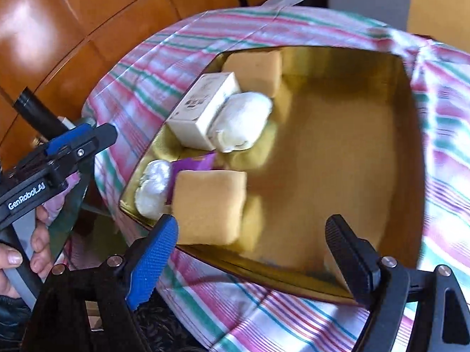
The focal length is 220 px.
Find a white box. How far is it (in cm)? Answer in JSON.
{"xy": [204, 109], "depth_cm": 23.8}
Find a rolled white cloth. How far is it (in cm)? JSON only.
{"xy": [242, 122], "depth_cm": 22.8}
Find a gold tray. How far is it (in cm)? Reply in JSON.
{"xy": [412, 106], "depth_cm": 17.4}
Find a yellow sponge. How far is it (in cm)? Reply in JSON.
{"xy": [210, 209], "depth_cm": 16.9}
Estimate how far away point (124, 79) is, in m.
0.516
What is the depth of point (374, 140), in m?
0.219
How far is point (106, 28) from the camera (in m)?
0.595
